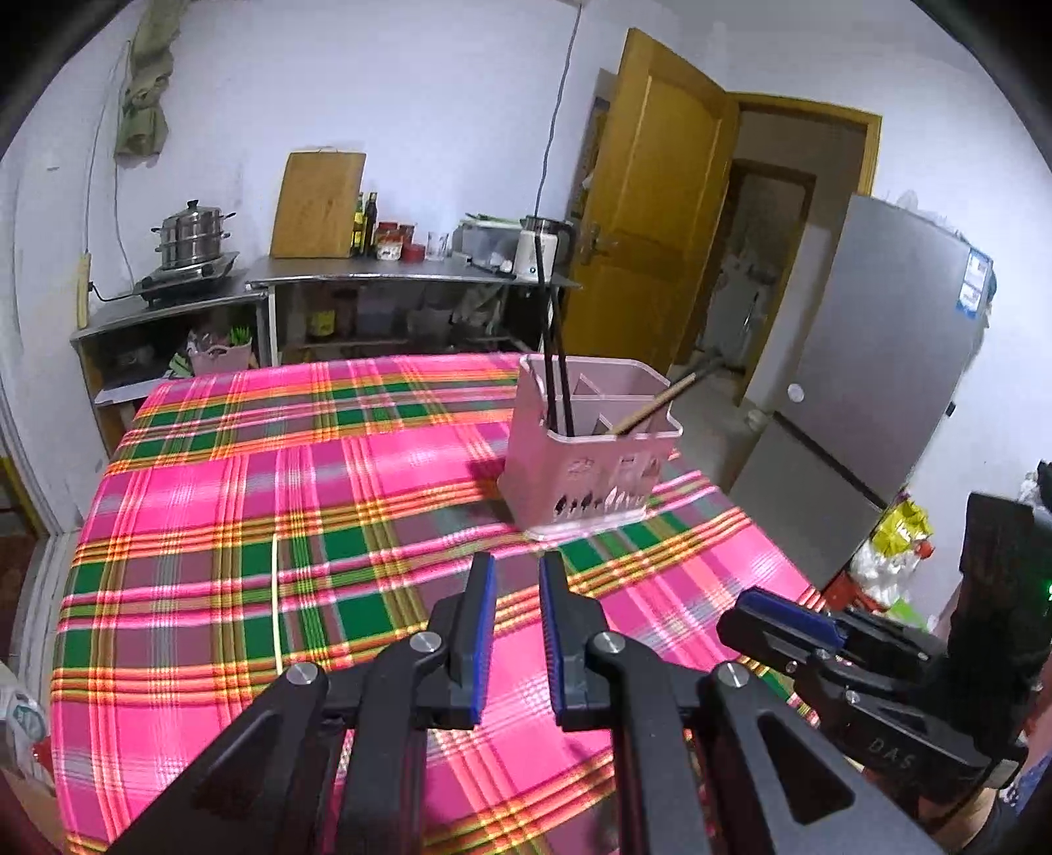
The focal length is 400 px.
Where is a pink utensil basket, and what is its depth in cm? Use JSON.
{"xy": [590, 482], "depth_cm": 36.0}
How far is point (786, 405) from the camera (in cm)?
105.0
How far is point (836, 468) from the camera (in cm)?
90.6
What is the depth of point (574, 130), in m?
1.427
